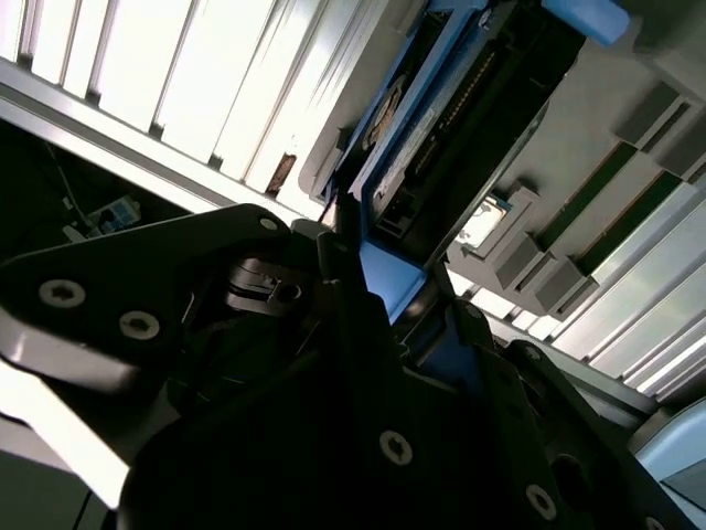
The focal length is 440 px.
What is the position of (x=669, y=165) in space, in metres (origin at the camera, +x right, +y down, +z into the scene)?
(0.187, -0.058, 0.255)

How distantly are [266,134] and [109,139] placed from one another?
101mm

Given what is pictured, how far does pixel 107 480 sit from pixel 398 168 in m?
0.103

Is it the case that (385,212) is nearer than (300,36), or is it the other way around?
(385,212)

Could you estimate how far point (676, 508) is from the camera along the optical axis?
0.274 feet

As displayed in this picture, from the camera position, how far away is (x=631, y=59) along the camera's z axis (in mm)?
234

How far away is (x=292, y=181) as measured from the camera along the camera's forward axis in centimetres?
28.5

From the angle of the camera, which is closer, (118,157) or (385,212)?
(385,212)

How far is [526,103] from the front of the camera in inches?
4.42

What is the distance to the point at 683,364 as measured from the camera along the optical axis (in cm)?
34.8

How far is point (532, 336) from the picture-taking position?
34.0 cm

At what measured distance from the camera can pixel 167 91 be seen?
259 millimetres

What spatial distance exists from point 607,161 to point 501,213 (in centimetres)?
7.0

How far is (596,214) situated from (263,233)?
0.251m

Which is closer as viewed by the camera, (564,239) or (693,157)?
(693,157)

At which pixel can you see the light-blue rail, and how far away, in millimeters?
[389, 282], 128 millimeters

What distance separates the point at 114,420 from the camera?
0.203 feet

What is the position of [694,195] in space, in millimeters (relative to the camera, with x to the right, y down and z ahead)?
(222, -43, 279)
